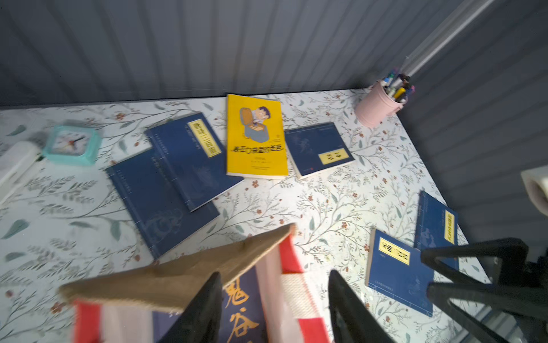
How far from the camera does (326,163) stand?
0.513 metres

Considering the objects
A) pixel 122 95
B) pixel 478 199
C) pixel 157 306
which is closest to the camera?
pixel 157 306

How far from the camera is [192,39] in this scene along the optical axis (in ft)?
1.213

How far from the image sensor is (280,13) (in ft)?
1.249

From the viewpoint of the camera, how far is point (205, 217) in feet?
1.248

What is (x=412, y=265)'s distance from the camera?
48.5cm

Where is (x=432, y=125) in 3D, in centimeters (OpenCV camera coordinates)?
(53.2, -14.4, 64.4)

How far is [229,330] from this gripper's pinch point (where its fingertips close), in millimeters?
268

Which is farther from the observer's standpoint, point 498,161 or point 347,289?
point 498,161

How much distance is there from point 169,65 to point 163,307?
424mm

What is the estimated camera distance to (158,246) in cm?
34.1

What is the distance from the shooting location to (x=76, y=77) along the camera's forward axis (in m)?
0.363

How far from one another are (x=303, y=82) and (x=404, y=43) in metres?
0.321

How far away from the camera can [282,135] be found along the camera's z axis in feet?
1.636

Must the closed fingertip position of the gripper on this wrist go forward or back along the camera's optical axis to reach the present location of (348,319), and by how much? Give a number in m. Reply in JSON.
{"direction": "back", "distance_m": 0.027}

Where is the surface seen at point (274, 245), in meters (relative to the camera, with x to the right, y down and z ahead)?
(0.001, 0.062, 0.171)

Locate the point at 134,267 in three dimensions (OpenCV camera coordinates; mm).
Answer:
(-237, 154, 326)

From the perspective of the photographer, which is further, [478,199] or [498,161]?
[478,199]

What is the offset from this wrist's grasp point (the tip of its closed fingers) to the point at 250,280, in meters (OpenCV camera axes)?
(-0.039, 0.118, 0.222)

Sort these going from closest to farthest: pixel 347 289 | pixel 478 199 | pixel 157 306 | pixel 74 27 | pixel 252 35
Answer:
pixel 347 289 < pixel 157 306 < pixel 74 27 < pixel 252 35 < pixel 478 199

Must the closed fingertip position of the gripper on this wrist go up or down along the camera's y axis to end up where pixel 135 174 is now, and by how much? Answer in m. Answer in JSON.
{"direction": "up", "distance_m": 0.044}

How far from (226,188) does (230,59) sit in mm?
274

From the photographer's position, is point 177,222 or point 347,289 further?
point 177,222

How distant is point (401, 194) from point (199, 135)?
586mm

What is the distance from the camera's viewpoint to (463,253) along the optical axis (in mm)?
185

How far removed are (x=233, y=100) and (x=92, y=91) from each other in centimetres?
29.2

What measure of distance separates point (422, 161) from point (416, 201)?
0.534 ft
